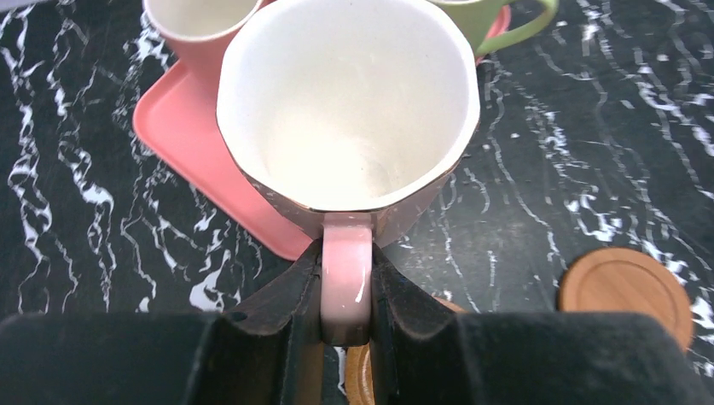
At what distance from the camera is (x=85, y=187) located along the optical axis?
1.041 feet

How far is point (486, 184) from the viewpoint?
303 millimetres

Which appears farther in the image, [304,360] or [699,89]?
[699,89]

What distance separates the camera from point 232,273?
29.2 centimetres

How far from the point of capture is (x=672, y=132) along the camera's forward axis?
309 mm

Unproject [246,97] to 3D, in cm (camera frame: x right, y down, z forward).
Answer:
(-3.8, -3.6, 12.7)

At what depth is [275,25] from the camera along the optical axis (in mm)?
125

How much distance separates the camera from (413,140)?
155 mm

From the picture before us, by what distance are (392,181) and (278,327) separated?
11.9 centimetres

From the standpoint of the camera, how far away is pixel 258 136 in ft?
0.45

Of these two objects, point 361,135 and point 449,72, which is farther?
point 361,135

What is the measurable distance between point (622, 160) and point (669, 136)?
0.153 ft

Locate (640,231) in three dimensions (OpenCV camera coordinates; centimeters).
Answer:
(22.1, 2.2, 28.8)

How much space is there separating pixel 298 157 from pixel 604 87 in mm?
301

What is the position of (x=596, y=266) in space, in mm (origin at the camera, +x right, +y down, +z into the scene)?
(179, 47, 275)

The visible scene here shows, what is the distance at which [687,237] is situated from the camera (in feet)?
0.93

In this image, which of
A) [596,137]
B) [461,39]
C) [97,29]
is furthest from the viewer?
[97,29]

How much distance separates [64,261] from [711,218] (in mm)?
521

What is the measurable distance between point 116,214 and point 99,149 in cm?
6.6

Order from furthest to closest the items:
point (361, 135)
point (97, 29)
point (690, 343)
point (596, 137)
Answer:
point (97, 29), point (596, 137), point (690, 343), point (361, 135)

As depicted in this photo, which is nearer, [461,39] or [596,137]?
[461,39]

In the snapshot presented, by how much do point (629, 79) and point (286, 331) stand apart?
38.7cm

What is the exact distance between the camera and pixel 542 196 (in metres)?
0.30
